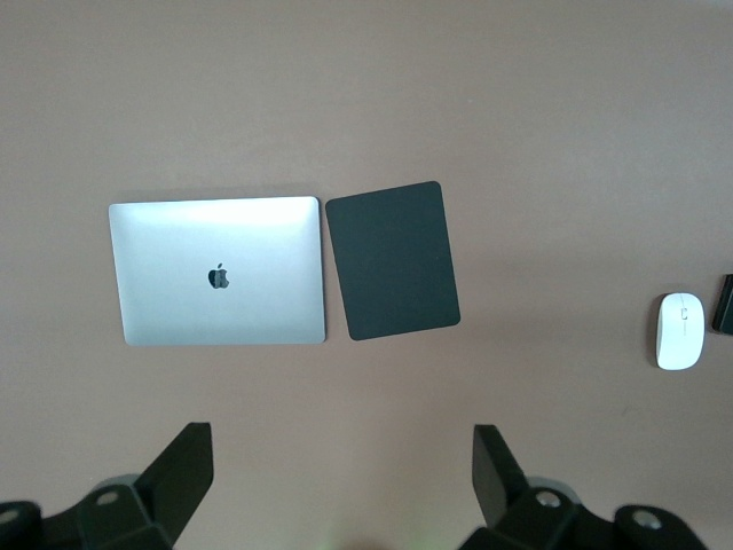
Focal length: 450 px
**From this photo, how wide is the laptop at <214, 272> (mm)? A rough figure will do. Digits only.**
209

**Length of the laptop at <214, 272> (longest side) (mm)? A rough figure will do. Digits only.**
303

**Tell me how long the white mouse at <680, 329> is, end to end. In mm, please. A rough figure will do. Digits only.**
110

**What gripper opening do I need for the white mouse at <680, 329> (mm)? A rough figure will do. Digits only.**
61

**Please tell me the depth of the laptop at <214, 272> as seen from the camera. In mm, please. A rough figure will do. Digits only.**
641

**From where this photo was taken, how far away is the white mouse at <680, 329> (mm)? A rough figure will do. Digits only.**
611

